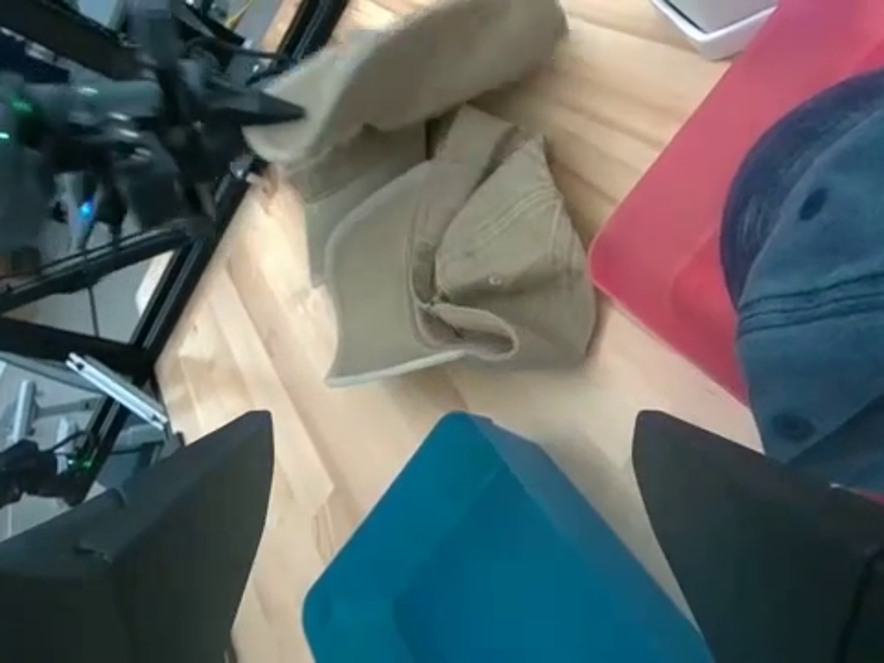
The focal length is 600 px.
- wrist cam up-down from the gripper axis to the red tray at (x=825, y=39): up by 87 millimeters
- sideways alignment to the red tray at (x=825, y=39): right by 180 millimeters
- finger alignment to the blue tray at (x=483, y=571): right by 39 millimeters; down by 209 millimeters
- end effector to the blue tray at (x=483, y=571) axial: 198 millimeters
- the hat at (x=457, y=284) offset from the fingertips along pointing direction: 290 millimeters
- axial distance tip to the red tray at (x=825, y=39): 201 millimeters
